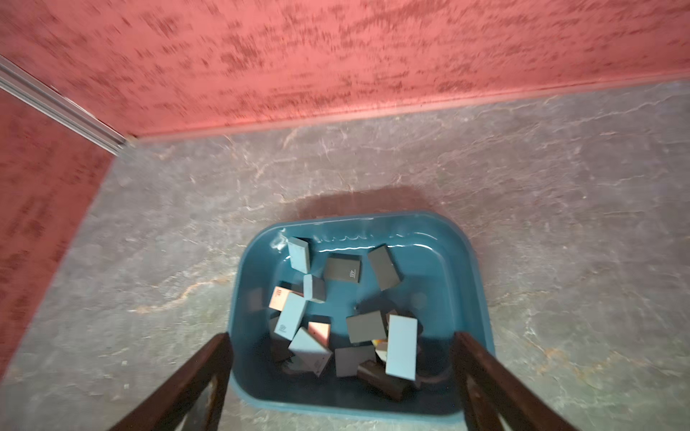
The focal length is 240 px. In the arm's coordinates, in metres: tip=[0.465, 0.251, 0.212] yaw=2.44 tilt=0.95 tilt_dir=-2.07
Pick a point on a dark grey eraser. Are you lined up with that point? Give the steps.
Dark grey eraser: pixel (379, 255)
Going straight down, the gripper lands at: (385, 343)
Error right in the picture ≈ -0.005 m
Error up in the picture ≈ 0.088 m
Picture right, in the arm's axes = (cos(yaw), sin(yaw)) = (cos(2.44), sin(2.44)) = (-0.764, 0.645)
Picture up, in the arm's axes = (-sin(yaw), cos(yaw)) = (-0.645, -0.764)
Move = error right × picture right + error up × picture up = -0.005 × (-0.764, 0.645) + 0.088 × (-0.645, -0.764) = (-0.053, -0.070) m
Goal = tip + move = (0.465, 0.251) + (-0.053, -0.070) = (0.412, 0.181) m
Length of the move = √((-0.053)² + (-0.070)²) = 0.088 m
Lined up (within 0.02 m)? 0.088 ≥ 0.02, so no
